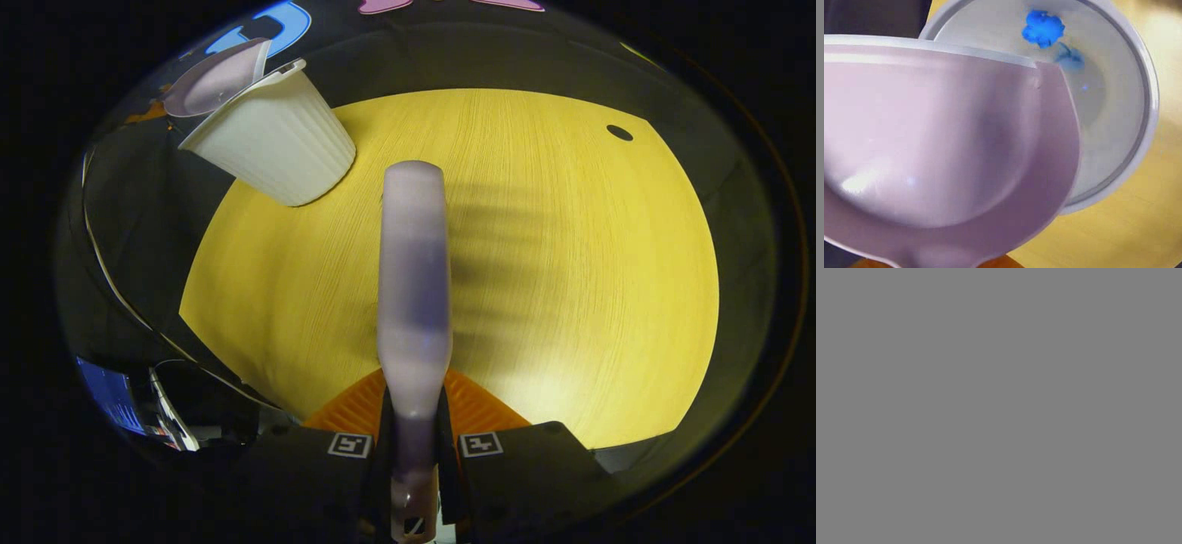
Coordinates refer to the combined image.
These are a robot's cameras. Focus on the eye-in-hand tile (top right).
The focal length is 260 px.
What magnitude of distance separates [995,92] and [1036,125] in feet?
0.111

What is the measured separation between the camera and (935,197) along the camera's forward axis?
133 millimetres

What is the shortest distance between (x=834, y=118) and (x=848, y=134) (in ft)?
0.047

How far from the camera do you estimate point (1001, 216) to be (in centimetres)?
13.4

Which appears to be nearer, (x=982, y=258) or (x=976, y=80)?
(x=982, y=258)

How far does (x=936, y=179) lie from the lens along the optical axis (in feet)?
0.449

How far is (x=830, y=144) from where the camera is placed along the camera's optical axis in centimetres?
11.6

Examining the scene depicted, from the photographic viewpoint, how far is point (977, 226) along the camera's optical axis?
127 millimetres

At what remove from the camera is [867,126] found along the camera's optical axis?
0.126 metres

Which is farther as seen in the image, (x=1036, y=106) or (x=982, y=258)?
(x=1036, y=106)

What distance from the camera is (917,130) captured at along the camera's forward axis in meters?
0.137

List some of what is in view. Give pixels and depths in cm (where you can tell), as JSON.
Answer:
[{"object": "white garbage bin", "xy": [1131, 95]}, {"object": "pale lilac dustpan", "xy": [916, 136], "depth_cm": 13.7}]

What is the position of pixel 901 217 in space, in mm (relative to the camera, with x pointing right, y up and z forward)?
(-54, -52, 123)

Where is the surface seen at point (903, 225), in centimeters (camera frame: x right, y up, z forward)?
(-5.2, -5.6, 12.1)

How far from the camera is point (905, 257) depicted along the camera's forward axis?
0.313 ft
